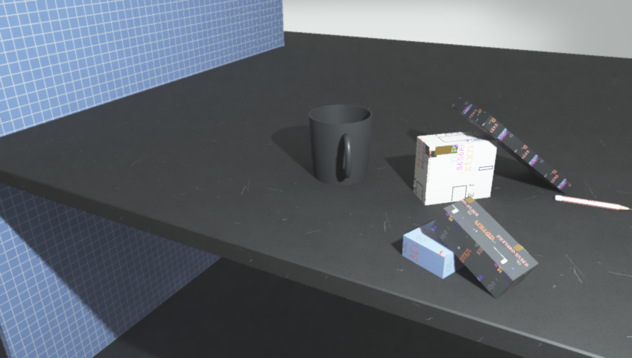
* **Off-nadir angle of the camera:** 65 deg
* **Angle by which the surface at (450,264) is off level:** 90 deg
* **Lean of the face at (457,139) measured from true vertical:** 90 deg
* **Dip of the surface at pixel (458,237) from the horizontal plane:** 90 deg
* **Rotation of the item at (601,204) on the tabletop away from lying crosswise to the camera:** 23 deg
